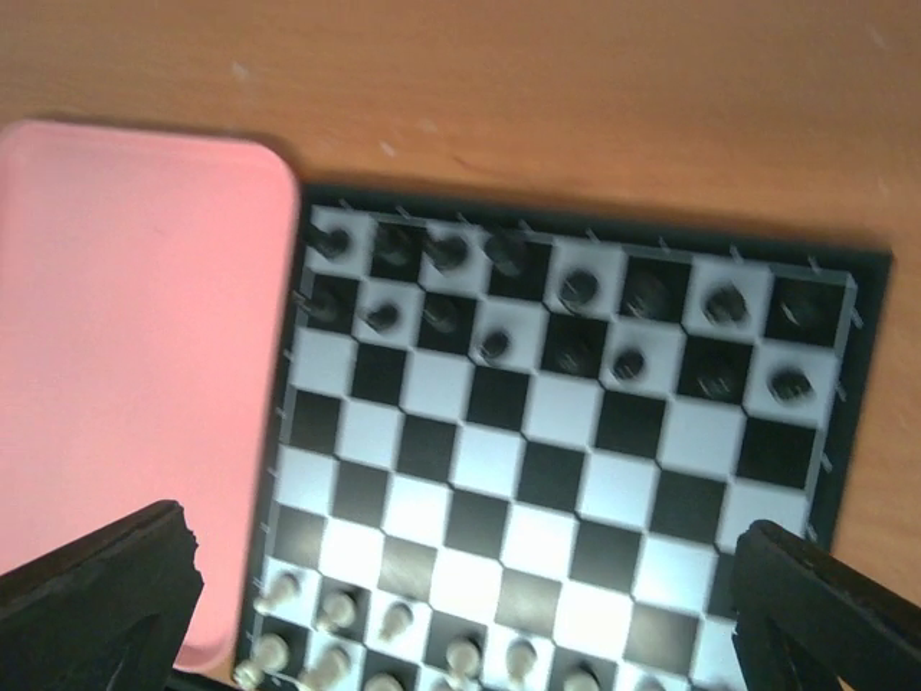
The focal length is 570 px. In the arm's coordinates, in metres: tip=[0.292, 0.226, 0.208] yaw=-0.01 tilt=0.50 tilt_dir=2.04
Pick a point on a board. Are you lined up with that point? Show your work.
Board: pixel (561, 454)
Where the gripper would land: (559, 412)
Error right in the image: about 0.002 m
Error up in the image: about -0.020 m
Image right, in the arm's axes = (cos(yaw), sin(yaw)) = (cos(-0.01), sin(-0.01)) = (1.000, -0.010)
Image up, in the arm's axes = (-sin(yaw), cos(yaw)) = (0.010, 1.000)
Move = error right * image right + error up * image up = 0.002 * (1.000, -0.010) + (-0.020) * (0.010, 1.000) = (0.002, -0.020) m
Target = tip + move = (0.292, 0.226) + (0.002, -0.020) = (0.294, 0.206) m
Distance to move = sqrt(0.002^2 + (-0.020)^2) = 0.02010 m
Lined up (within 0.02 m)? 0.02010 >= 0.02, so no
